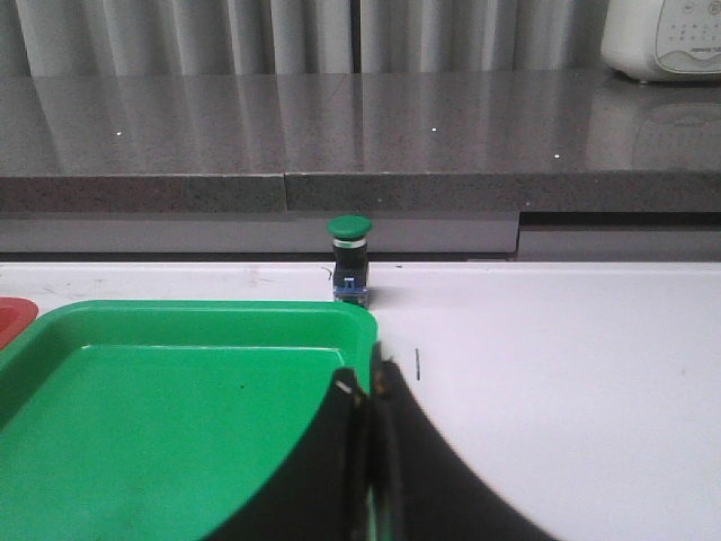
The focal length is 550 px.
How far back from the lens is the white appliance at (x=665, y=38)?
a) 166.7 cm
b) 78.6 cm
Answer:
b)
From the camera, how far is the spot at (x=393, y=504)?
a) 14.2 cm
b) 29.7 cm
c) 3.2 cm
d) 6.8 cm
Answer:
d)
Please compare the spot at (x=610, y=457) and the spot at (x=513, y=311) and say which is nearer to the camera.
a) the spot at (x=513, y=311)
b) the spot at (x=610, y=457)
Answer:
b)
